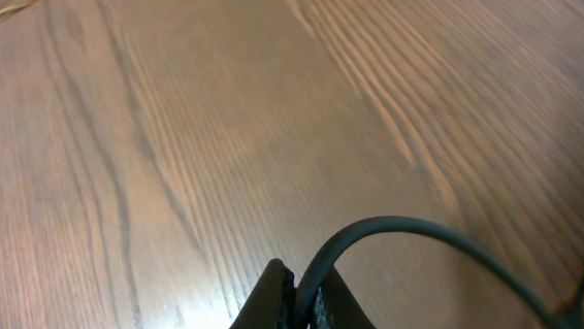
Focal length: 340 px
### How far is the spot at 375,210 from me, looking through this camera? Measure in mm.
Roughly 257 mm from the viewpoint.

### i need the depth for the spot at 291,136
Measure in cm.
Roughly 29.6 cm from the viewpoint.

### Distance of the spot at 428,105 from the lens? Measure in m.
Estimated at 0.277 m.

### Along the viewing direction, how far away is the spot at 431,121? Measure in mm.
272 mm, roughly.

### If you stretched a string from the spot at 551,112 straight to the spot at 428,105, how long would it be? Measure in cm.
Approximately 9.0 cm.

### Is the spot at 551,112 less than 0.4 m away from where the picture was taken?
yes

